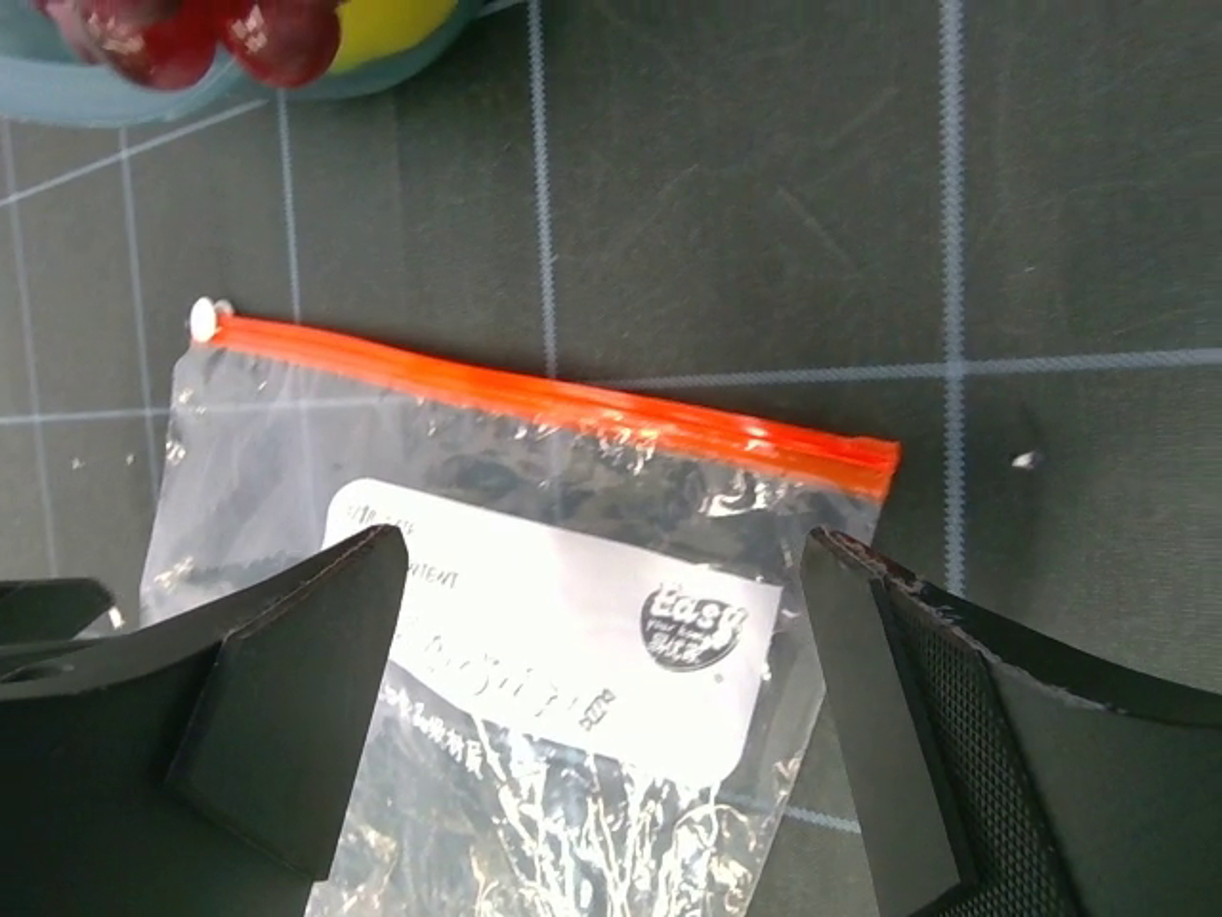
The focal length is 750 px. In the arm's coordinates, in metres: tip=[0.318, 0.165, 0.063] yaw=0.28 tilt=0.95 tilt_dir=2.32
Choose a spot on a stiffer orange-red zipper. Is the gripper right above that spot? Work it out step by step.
Stiffer orange-red zipper: pixel (854, 463)
Where the gripper would land: (704, 518)
Gap right in the image ≈ 0.038 m
Gap up in the image ≈ 0.016 m
Image right, in the arm's axes = (cos(yaw), sin(yaw)) = (cos(0.28), sin(0.28)) = (0.961, 0.276)
Image up, in the arm's axes = (-sin(yaw), cos(yaw)) = (-0.276, 0.961)
Move = gap right * image right + gap up * image up = 0.038 * (0.961, 0.276) + 0.016 * (-0.276, 0.961) = (0.032, 0.026) m
Target = tip + move = (0.318, 0.165) + (0.032, 0.026) = (0.350, 0.191) m
Distance to move = sqrt(0.032^2 + 0.026^2) = 0.041 m
Lined up (within 0.02 m)? 0.041 >= 0.02, so no
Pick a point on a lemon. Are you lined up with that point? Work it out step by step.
Lemon: pixel (363, 33)
Where the gripper would land: (704, 518)
Gap right in the image ≈ -0.068 m
Gap up in the image ≈ 0.117 m
Image right, in the arm's axes = (cos(yaw), sin(yaw)) = (cos(0.28), sin(0.28)) = (0.961, 0.276)
Image up, in the arm's axes = (-sin(yaw), cos(yaw)) = (-0.276, 0.961)
Move = gap right * image right + gap up * image up = -0.068 * (0.961, 0.276) + 0.117 * (-0.276, 0.961) = (-0.098, 0.094) m
Target = tip + move = (0.318, 0.165) + (-0.098, 0.094) = (0.220, 0.259) m
Distance to move = sqrt((-0.098)^2 + 0.094^2) = 0.136 m
Lined up (within 0.02 m)? 0.136 >= 0.02, so no
